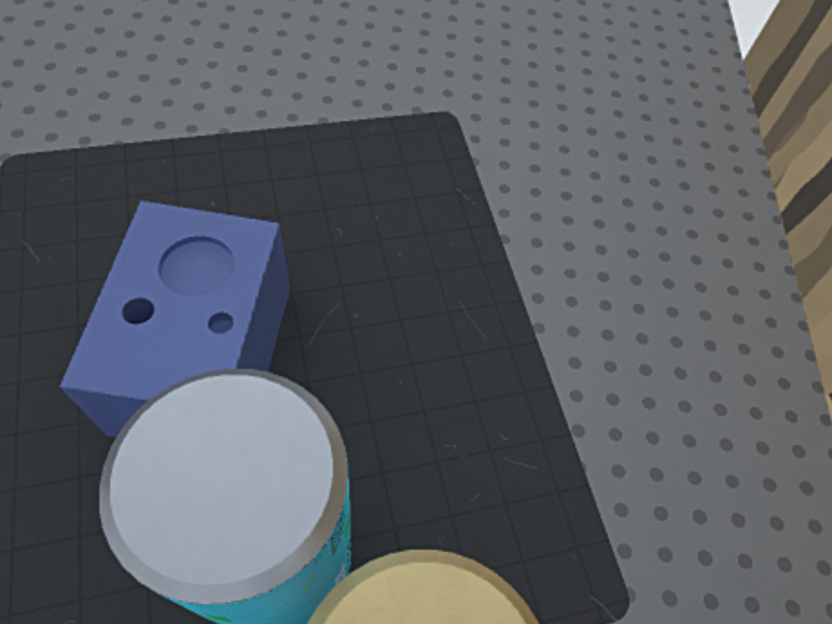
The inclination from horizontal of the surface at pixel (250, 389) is 0 degrees.
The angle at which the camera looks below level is 58 degrees.
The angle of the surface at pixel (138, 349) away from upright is 90 degrees.
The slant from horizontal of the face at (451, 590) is 0 degrees.
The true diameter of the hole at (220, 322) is 0.4 inches.
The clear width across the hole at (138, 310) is 0.5 inches.
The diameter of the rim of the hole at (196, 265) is 1.3 inches.
